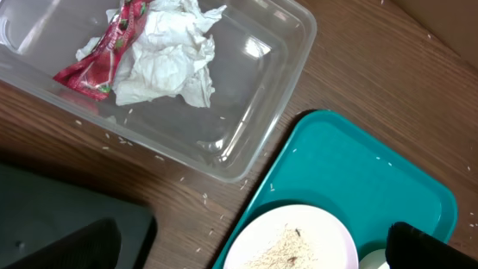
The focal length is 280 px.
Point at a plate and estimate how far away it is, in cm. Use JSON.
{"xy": [288, 249], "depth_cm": 37.4}
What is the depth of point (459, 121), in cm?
44.6
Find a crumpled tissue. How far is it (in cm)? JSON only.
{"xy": [167, 51], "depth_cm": 30.0}
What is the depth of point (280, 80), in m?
0.367
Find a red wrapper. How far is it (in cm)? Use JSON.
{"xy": [98, 59], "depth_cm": 28.2}
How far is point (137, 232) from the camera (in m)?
0.336
